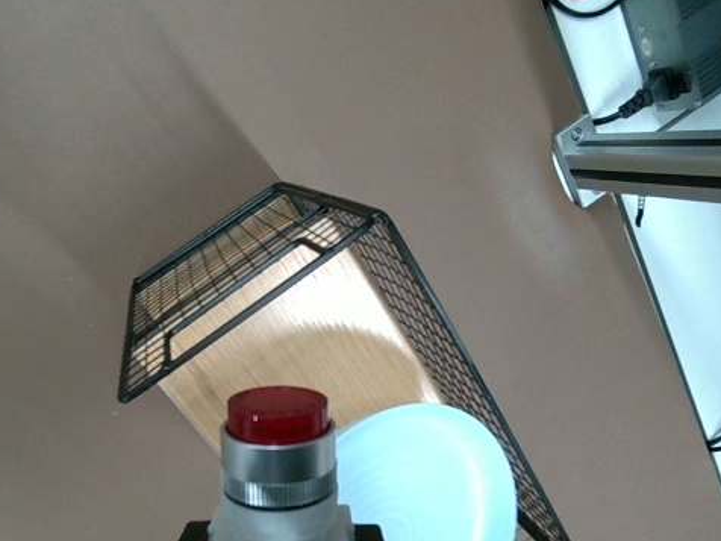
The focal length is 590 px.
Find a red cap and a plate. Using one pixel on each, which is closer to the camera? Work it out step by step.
Red cap: pixel (265, 415), depth ≈ 12.7 cm
Plate: pixel (424, 473), depth ≈ 30.7 cm
Depths: 12.7 < 30.7
Answer: red cap
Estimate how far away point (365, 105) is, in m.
0.50
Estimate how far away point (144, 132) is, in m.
0.47
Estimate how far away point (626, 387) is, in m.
0.68
